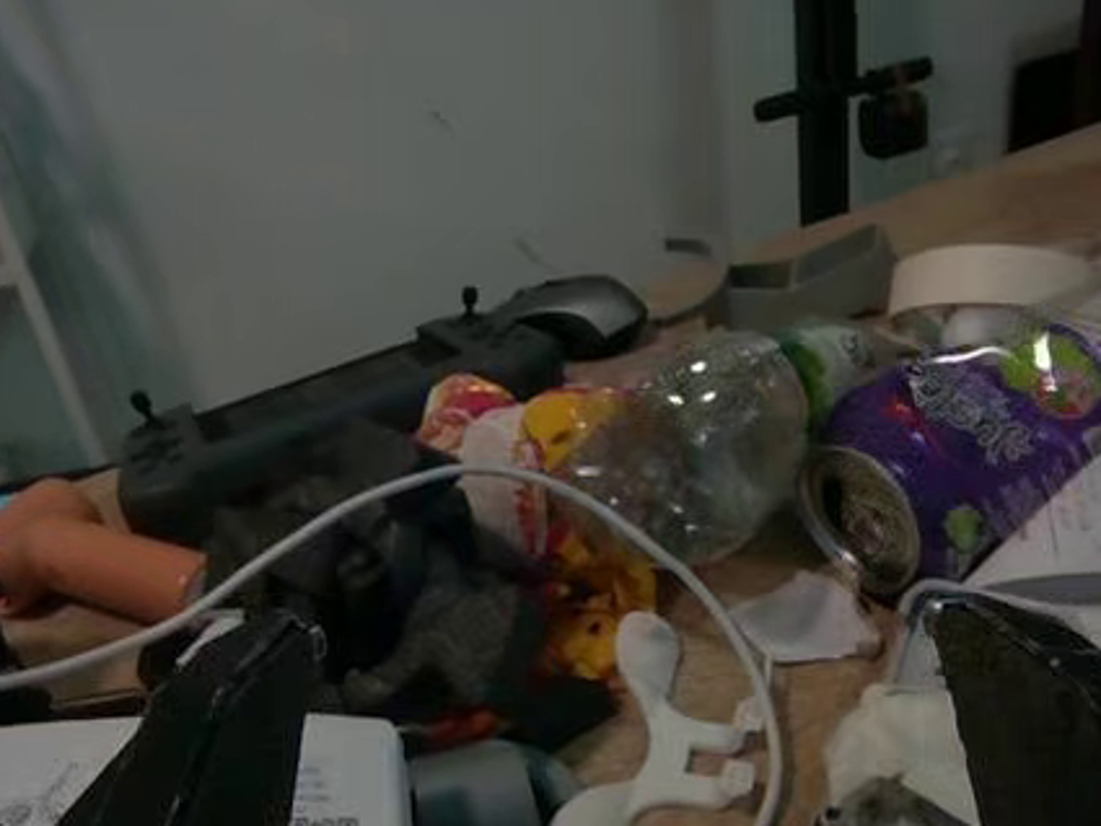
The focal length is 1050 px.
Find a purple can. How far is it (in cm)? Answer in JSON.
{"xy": [952, 449], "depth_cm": 30.8}
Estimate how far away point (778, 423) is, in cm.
29.8
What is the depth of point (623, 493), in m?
0.298
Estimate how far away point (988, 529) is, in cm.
29.9
